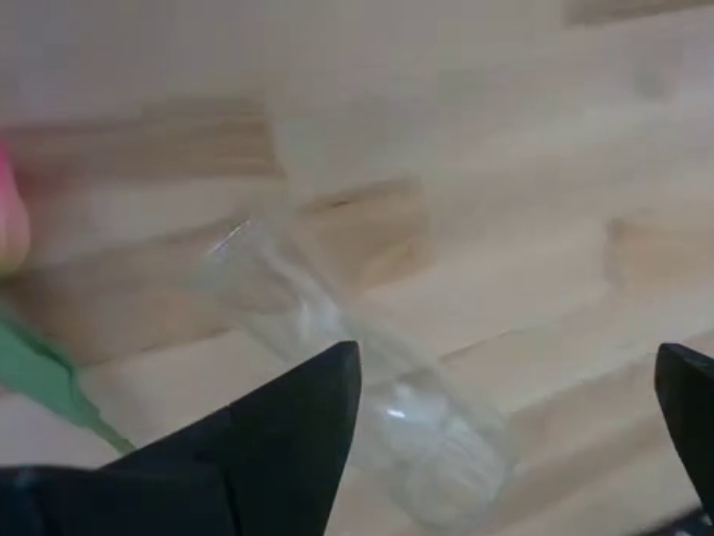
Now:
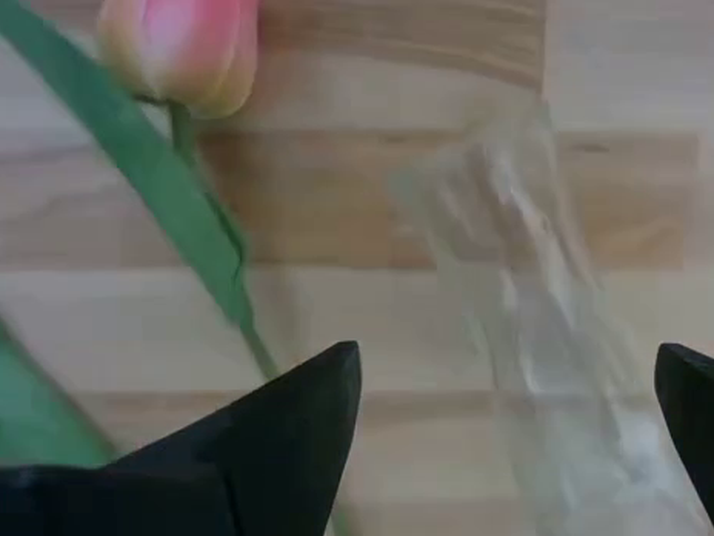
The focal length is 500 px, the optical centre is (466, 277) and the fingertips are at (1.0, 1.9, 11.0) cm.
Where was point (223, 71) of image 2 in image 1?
[0, 238]
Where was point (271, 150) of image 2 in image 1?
[65, 277]
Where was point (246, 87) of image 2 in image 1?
[26, 240]
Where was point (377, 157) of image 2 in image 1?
[163, 258]
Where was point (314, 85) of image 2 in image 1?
[86, 218]
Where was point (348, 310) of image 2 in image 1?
[179, 381]
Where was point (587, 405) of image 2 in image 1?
[383, 389]
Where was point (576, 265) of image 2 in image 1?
[339, 296]
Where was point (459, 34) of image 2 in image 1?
[202, 151]
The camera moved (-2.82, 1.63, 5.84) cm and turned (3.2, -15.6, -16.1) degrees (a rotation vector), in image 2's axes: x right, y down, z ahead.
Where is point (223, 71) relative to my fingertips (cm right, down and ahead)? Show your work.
Match in image 1: (0, 238)
Lens distortion: small
Without the rotation = (0, 238) rotated by (-3.2, 15.6, 16.1) degrees = (227, 182)
Disparity in y = 182 - 71 = 111 px
Pixels from centre = 182 - 277 = -95 px
Depth = (focal length * move down - pixels from centre * move ahead) / disparity = (500 * 1.63 - (-95) * 5.84) / 111 = (815 - (-554.8)) / 111 = 1369.8 / 111 = 12.3 cm
Right of the camera = (x - centre x) * depth / focal length = (223 - 466) * 12.3 / 500 = -6.0 cm
Down from the camera = (y - centre y) * depth / focal length = (71 - 277) * 12.3 / 500 = -5.1 cm
Offset = (right, down, depth) - fingertips = (-6.0, -5.1, 12.3) - (1.0, 1.9, 11.0) = (-7.0, -7.0, 1.3) cm
Would closing now pinch that exact spot? no
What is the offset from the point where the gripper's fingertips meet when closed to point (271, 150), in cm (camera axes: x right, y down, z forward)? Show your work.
Match in image 1: (65, 277)
Lens distortion: small
Without the rotation = (65, 277) rotated by (-3.2, 15.6, 16.1) degrees = (261, 226)
Disparity in y = 226 - 150 = 76 px
Pixels from centre = 226 - 277 = -51 px
Depth = (focal length * move down - pixels from centre * move ahead) / disparity = (500 * 1.63 - (-51) * 5.84) / 76 = (815 - (-297.84)) / 76 = 1112.84 / 76 = 14.6 cm
Right of the camera = (x - centre x) * depth / focal length = (271 - 466) * 14.6 / 500 = -5.7 cm
Down from the camera = (y - centre y) * depth / focal length = (150 - 277) * 14.6 / 500 = -3.7 cm
Offset = (right, down, depth) - fingertips = (-5.7, -3.7, 14.6) - (1.0, 1.9, 11.0) = (-6.7, -5.6, 3.6) cm
Would closing now pinch that exact spot? no
